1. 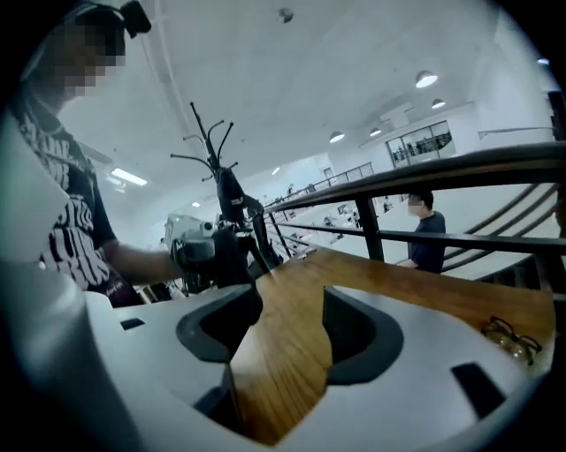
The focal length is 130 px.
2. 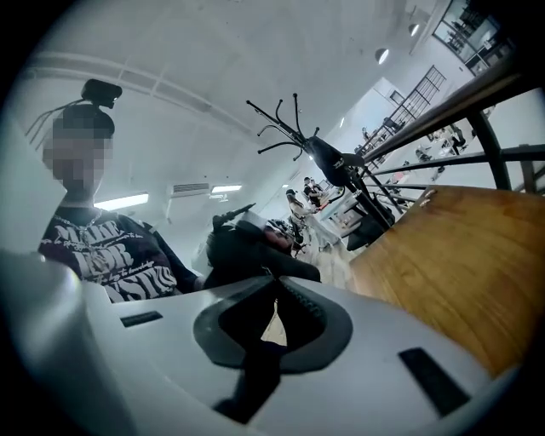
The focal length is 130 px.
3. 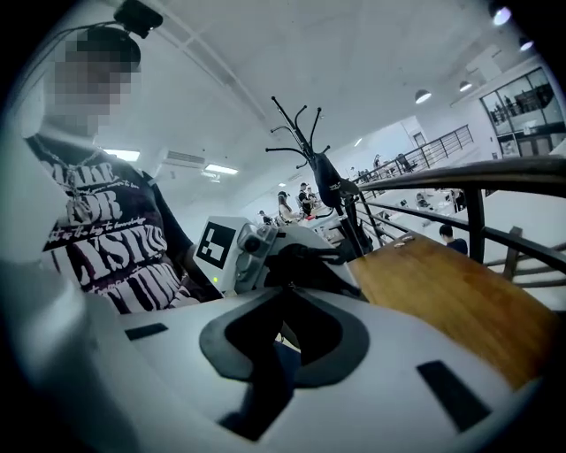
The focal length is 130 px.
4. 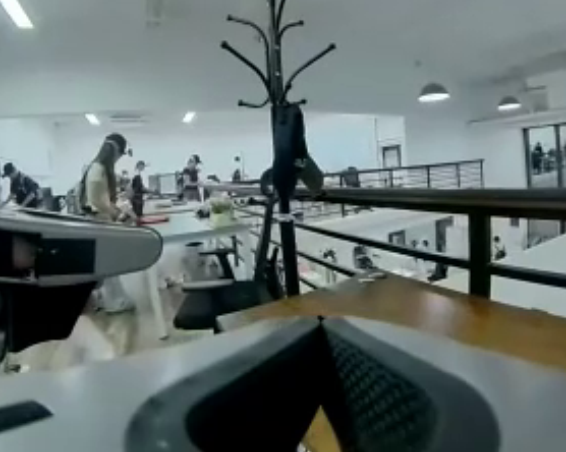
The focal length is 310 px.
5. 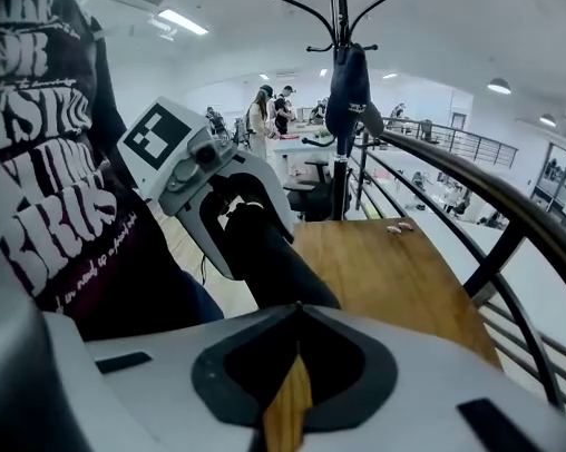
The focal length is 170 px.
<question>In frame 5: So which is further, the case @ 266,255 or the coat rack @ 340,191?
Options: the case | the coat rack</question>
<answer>the coat rack</answer>
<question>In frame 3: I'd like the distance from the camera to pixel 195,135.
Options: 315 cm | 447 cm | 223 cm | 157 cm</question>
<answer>223 cm</answer>
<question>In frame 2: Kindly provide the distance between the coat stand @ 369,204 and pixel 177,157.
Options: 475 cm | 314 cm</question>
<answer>314 cm</answer>
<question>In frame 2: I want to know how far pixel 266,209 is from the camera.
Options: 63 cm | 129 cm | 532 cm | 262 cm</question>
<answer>532 cm</answer>
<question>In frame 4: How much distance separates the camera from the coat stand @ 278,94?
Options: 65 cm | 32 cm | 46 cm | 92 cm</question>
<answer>92 cm</answer>
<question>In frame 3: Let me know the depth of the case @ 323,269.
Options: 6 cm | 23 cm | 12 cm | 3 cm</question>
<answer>12 cm</answer>
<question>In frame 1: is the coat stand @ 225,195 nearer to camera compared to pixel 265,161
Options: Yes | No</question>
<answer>Yes</answer>
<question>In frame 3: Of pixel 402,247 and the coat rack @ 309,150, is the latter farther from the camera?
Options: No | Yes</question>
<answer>Yes</answer>
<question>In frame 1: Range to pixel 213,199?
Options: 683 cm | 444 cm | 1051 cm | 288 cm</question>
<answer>444 cm</answer>
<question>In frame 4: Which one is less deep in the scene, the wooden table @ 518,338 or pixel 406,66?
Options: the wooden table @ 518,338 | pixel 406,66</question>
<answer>the wooden table @ 518,338</answer>
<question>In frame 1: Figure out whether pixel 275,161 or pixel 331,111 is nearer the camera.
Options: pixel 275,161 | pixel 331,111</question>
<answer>pixel 331,111</answer>
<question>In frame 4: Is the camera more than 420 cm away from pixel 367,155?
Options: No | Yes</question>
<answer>Yes</answer>
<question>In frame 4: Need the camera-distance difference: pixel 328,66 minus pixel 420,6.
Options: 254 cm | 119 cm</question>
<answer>119 cm</answer>
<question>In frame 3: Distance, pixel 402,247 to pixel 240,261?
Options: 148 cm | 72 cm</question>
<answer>72 cm</answer>
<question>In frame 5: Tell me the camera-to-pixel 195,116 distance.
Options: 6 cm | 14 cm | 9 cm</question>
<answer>14 cm</answer>
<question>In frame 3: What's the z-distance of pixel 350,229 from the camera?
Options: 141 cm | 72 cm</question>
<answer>72 cm</answer>
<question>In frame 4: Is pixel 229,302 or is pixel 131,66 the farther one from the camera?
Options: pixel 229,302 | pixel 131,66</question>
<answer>pixel 131,66</answer>
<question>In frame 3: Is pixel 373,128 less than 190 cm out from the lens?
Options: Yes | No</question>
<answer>No</answer>
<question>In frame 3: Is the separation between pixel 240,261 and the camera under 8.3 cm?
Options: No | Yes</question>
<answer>No</answer>
